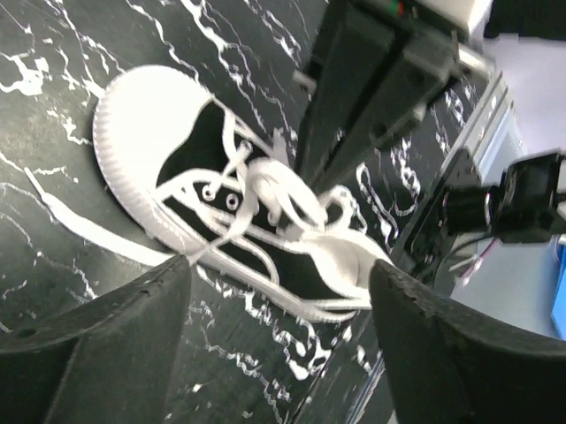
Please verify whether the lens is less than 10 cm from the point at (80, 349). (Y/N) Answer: Y
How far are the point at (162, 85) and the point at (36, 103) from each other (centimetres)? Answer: 7.3 cm
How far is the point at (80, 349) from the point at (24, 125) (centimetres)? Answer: 20.0 cm
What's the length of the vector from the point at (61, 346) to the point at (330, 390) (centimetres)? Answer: 34.1 cm
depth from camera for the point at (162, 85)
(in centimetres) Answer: 23.0 cm
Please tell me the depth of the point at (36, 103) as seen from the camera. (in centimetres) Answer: 22.1 cm
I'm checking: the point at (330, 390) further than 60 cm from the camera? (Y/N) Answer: N
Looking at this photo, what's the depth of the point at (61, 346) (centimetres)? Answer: 6.3 cm
